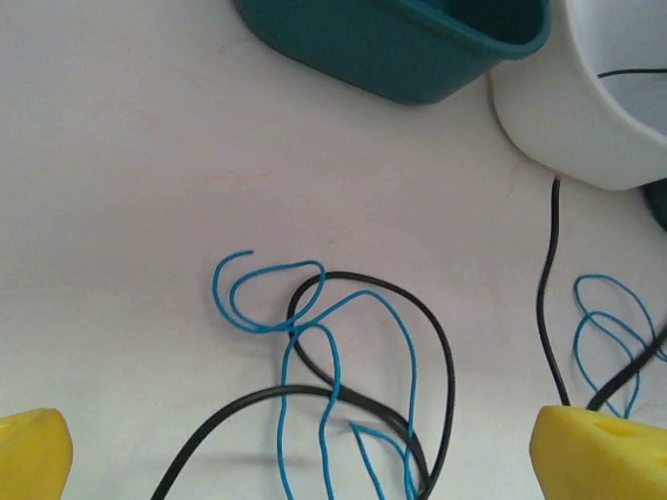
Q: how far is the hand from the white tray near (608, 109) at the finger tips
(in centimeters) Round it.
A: I'd put it at 24 centimeters.
